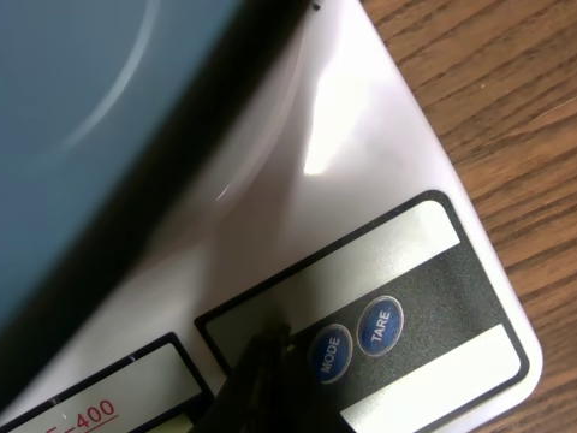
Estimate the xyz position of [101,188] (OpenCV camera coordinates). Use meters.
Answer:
(-0.050, -0.008, 0.103)

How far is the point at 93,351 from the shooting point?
0.306 feet

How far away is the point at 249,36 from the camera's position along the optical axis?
9.9 centimetres

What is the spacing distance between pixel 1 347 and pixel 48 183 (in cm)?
4.4

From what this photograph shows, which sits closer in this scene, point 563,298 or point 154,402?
point 154,402

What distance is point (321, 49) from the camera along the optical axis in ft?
0.31

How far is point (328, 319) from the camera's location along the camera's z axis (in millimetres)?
96

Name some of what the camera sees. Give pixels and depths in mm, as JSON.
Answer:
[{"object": "white scale", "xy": [375, 217], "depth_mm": 95}]

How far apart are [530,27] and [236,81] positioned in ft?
0.30

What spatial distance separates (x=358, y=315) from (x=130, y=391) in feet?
0.19

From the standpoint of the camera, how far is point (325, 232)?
94 millimetres

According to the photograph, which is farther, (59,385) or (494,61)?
(494,61)

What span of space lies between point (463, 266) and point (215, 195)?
0.207 ft

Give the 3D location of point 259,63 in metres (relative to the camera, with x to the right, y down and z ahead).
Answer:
(-0.007, -0.038, 0.098)

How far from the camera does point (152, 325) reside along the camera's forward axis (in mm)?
94

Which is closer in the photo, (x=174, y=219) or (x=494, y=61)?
(x=174, y=219)

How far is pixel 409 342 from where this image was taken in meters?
0.10

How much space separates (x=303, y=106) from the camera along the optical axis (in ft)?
0.31
